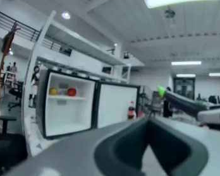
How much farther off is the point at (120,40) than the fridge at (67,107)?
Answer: 1.80 meters.
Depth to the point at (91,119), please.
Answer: 0.91 meters.
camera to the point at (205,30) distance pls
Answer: 1.30 meters.
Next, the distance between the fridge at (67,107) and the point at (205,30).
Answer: 3.24 meters.
